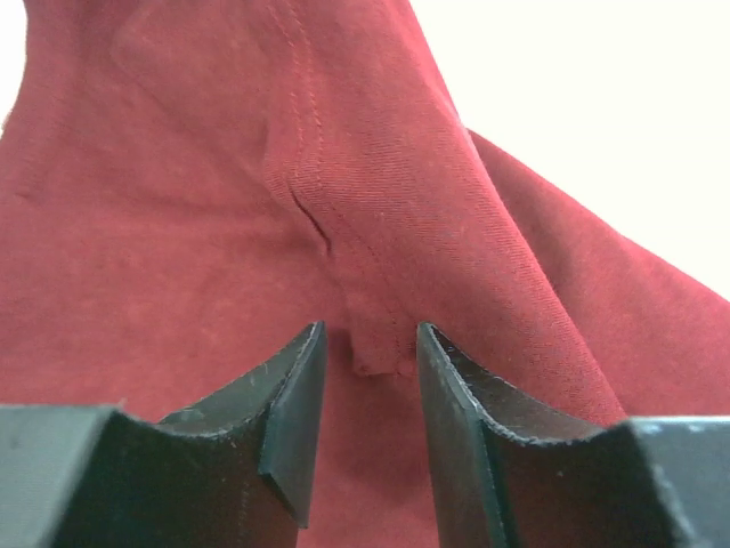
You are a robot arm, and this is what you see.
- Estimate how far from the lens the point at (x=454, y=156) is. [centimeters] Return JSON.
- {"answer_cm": 12.8}
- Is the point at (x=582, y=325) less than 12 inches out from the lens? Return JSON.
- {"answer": true}
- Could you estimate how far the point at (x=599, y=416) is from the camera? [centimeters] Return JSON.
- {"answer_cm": 13.3}
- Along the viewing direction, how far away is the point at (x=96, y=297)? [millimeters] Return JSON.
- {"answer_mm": 163}
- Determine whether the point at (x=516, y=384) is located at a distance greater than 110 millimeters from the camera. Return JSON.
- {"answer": true}
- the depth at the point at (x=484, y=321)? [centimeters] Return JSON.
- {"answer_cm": 13.3}
